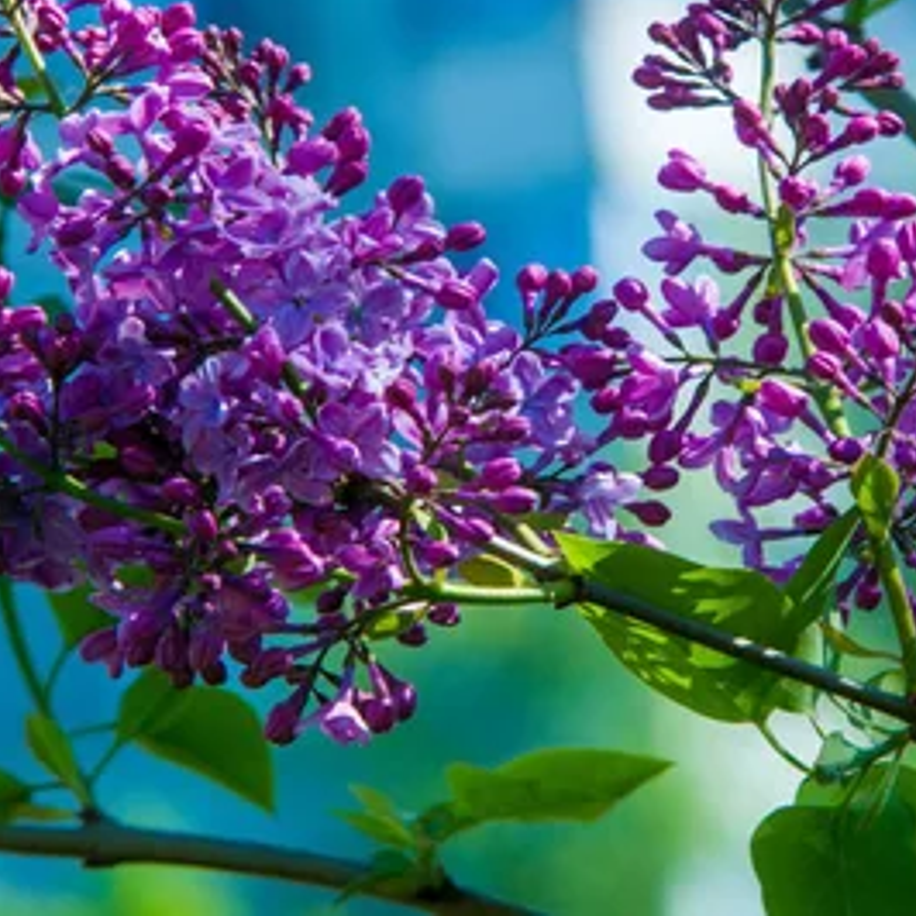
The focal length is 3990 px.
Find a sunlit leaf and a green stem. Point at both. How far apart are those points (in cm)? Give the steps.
Sunlit leaf: pixel (697, 604), depth ≈ 49.8 cm
Green stem: pixel (36, 683), depth ≈ 64.7 cm
Difference across the image ≈ 10.5 cm
Depth difference = 64.7 - 49.8 = 14.9 cm
Distance = sqrt(difference across the image^2 + depth difference^2) = sqrt(10.5^2 + 14.9^2) = 18.2 cm
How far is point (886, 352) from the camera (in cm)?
49.6
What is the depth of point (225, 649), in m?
0.485
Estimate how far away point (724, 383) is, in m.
0.510
